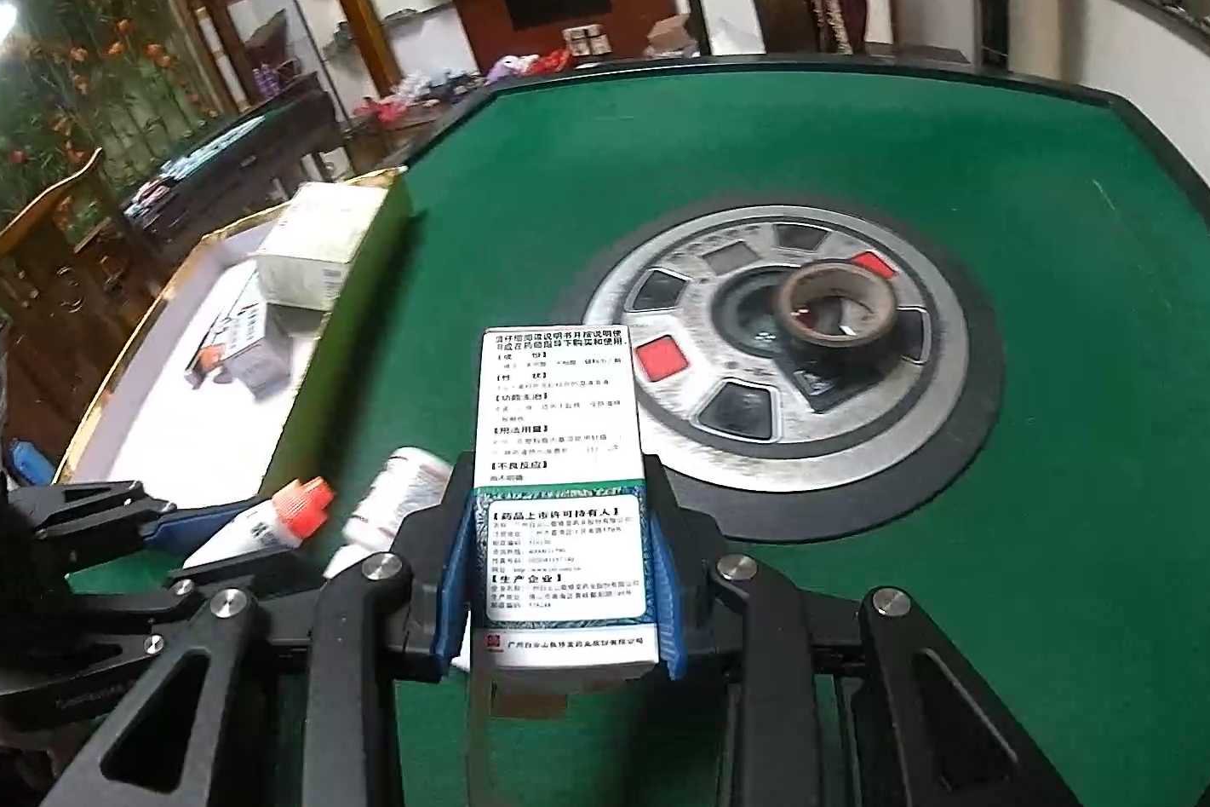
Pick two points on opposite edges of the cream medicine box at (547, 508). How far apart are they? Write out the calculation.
Real size ~ 3.3 cm
Edge pixels: (474, 508), (646, 508)
Apparent size = 646 - 474 = 172 px
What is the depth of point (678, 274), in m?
0.285
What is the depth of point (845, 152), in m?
0.337
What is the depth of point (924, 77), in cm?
41.7
